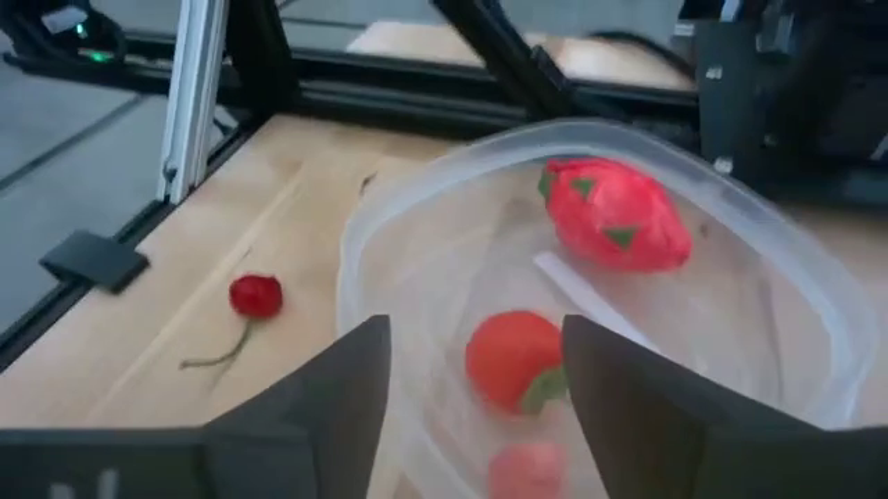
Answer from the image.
Which way, right or left, is the correct direction to pan the camera to centre the strawberry at pixel 613,214?
[A] right
[B] left
Answer: [A]
The strawberry at pixel 613,214 should sit in the middle of the final image. Trimming is not allowed, only adding canvas: which side, left or right?
[A] right
[B] left
Answer: [A]
To get the container at pixel 777,279 more centred, should the arm rotate the camera a bit right?
[A] no
[B] yes
Answer: [B]
